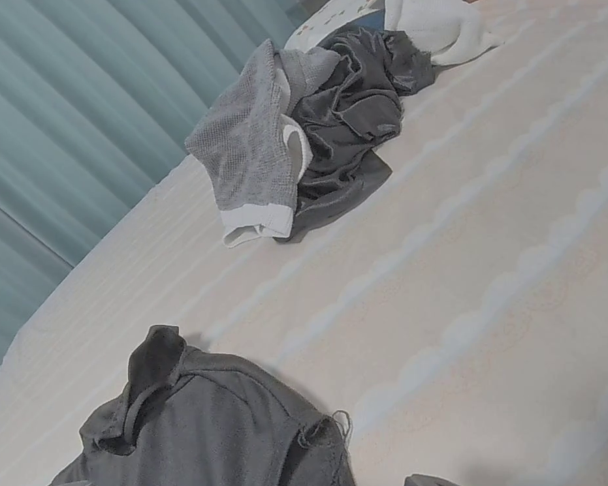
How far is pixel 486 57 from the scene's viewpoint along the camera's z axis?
0.389 metres

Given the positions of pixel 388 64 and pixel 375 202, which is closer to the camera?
pixel 375 202

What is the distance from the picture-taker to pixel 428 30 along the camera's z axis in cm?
38.3

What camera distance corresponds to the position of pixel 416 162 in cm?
30.6

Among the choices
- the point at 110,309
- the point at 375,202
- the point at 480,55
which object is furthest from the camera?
the point at 110,309

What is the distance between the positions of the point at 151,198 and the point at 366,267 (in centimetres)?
93.5

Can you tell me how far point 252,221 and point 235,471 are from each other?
23.2 cm

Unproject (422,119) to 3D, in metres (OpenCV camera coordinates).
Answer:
(0.127, -0.134, 0.361)

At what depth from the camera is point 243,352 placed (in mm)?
245

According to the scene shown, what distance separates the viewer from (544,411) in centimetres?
11.7

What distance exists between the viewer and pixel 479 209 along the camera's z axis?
22.3 centimetres

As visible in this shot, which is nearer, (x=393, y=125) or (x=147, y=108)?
(x=393, y=125)

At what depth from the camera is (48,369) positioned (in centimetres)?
49.8

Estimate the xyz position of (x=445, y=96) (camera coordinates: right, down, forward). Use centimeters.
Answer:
(16.0, -16.5, 37.0)

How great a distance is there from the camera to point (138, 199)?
4.910ft

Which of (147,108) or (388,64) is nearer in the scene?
(388,64)

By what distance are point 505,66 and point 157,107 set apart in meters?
1.401

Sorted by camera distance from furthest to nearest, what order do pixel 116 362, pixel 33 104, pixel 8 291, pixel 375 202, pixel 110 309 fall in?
pixel 8 291 > pixel 33 104 > pixel 110 309 > pixel 116 362 > pixel 375 202

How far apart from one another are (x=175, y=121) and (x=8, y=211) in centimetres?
90.5

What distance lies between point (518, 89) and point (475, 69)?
9.7 centimetres

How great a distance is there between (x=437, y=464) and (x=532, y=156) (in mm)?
219

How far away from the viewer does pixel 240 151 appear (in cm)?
38.4

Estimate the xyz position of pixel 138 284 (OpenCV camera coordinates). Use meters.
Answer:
(-0.262, 0.060, 0.496)
